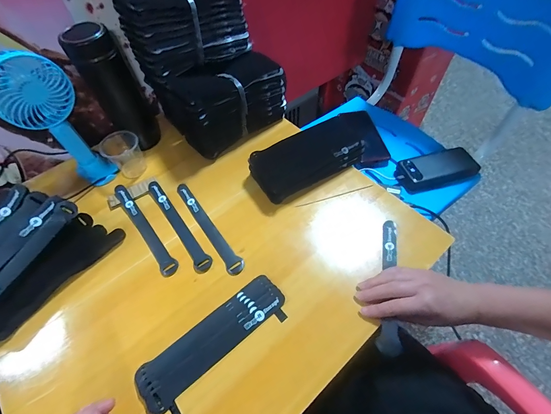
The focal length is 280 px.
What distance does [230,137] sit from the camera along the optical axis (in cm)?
55.2

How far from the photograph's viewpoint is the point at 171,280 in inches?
16.43

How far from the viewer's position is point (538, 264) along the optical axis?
1023 mm

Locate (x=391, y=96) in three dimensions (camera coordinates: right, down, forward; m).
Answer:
(0.422, -0.402, 1.030)

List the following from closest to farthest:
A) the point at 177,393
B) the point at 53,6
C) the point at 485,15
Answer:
1. the point at 177,393
2. the point at 53,6
3. the point at 485,15

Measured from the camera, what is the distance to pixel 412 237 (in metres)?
0.452

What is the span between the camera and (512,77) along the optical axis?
0.603 m

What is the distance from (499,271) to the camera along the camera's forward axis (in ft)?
3.225

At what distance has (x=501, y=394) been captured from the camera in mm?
356

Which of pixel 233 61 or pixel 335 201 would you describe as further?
pixel 233 61

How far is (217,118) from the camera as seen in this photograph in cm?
50.5

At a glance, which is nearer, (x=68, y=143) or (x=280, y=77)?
(x=68, y=143)

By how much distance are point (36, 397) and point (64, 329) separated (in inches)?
3.10

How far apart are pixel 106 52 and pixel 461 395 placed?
2.447 feet

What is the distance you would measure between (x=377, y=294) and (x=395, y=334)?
51 millimetres

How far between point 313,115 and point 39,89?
0.945m

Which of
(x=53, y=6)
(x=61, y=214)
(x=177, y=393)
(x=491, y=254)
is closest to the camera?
(x=177, y=393)

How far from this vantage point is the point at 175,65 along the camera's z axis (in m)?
0.520

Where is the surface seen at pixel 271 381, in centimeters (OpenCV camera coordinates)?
(-0.5, 21.4, 34.8)

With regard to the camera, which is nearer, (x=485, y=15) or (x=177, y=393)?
(x=177, y=393)

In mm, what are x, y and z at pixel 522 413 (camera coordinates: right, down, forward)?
(299, 248, 342)

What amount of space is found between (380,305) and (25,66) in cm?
59.7

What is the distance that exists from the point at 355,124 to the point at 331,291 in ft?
1.397
